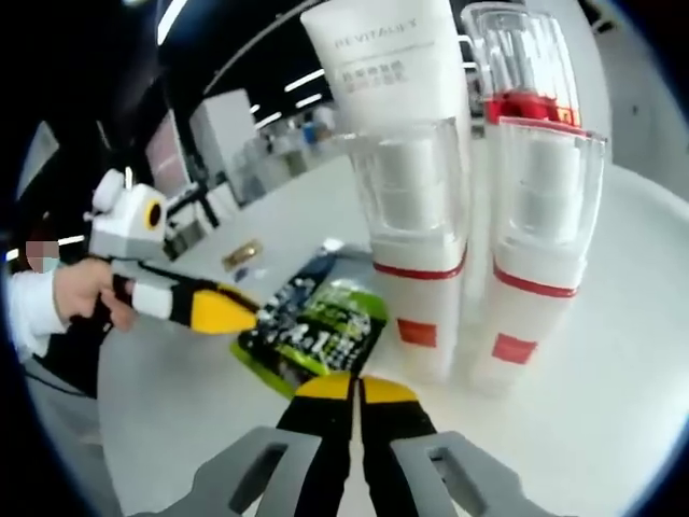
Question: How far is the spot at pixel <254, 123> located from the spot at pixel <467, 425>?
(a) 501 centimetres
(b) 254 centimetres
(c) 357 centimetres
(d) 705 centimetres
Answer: (a)

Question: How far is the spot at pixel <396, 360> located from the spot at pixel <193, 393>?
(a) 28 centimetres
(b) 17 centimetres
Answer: (b)

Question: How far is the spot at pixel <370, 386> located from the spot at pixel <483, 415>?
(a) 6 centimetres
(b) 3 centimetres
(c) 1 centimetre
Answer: (a)

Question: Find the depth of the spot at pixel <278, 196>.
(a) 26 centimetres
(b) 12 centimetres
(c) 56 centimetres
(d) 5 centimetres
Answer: (c)

